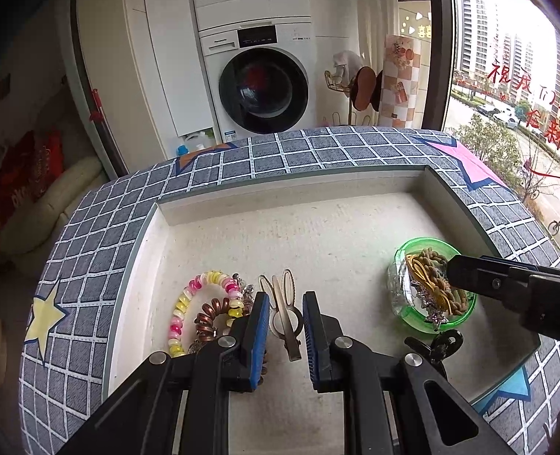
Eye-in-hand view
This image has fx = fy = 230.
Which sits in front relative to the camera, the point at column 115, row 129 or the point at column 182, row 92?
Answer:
the point at column 115, row 129
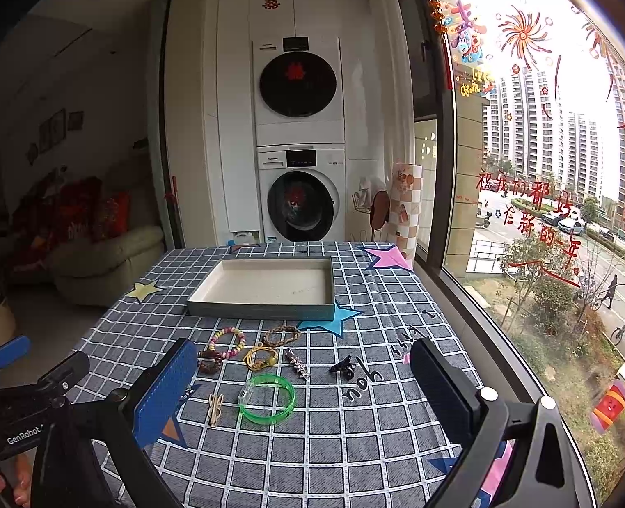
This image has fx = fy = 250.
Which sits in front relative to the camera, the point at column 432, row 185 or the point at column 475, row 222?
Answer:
the point at column 475, row 222
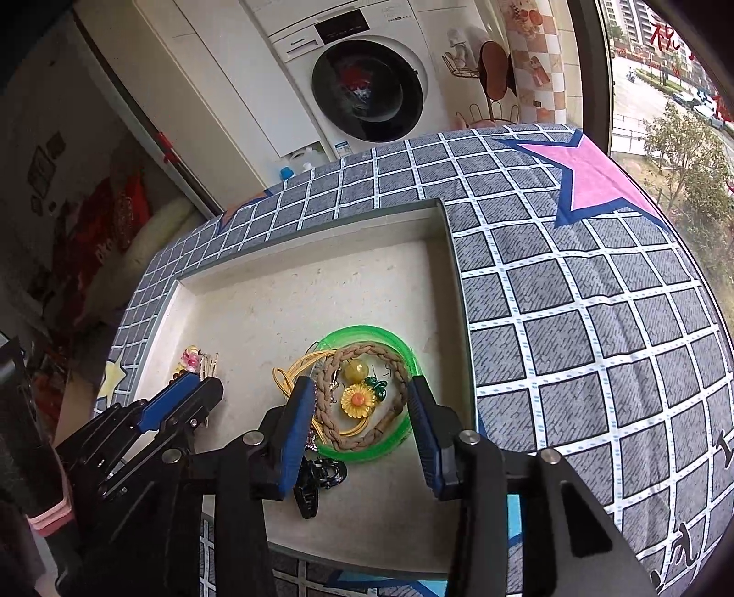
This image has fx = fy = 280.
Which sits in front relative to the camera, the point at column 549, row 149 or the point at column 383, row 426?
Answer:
the point at column 383, row 426
